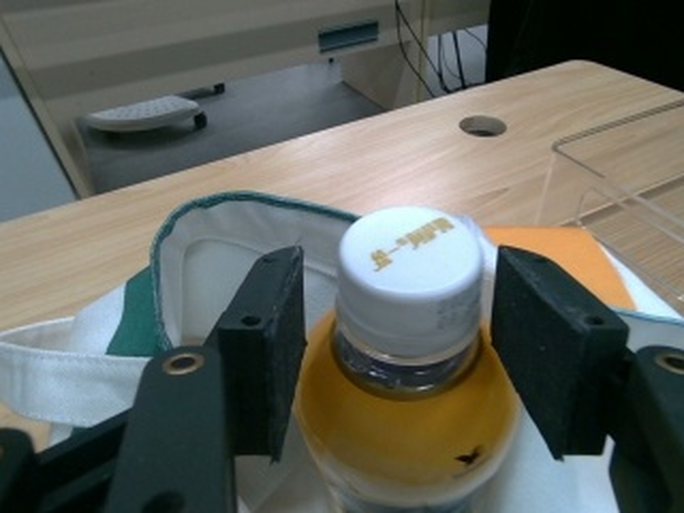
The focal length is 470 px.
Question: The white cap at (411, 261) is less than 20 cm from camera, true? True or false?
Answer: True

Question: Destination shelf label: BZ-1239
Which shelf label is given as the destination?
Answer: The destination shelf label is BZ-1239.

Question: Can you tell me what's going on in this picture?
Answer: A black two-fingered gripper is positioned around the top of a capped bottle of amber liquid, with a fabric bag and a light wooden desk behind it.

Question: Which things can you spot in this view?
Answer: I can see a bottle, black gripper fingers, a fabric bag, a wooden desk with a round hole, a clear plastic item and some dark cables.

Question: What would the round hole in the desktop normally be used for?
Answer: It is normally used for passing cables through the desk.

